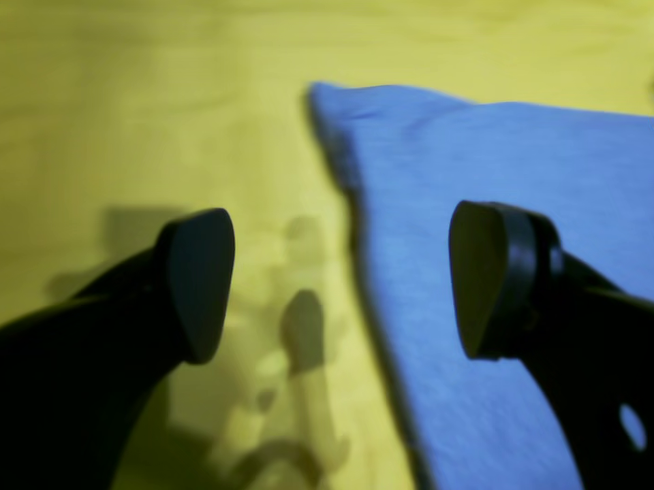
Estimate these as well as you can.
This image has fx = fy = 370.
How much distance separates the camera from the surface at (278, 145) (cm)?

25.5 centimetres

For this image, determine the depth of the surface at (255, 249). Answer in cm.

23.6 centimetres

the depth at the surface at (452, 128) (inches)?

10.7 inches

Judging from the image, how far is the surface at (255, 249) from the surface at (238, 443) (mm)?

112 millimetres

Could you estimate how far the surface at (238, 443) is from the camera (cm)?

20.8 centimetres

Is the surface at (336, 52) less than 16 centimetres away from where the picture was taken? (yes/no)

no

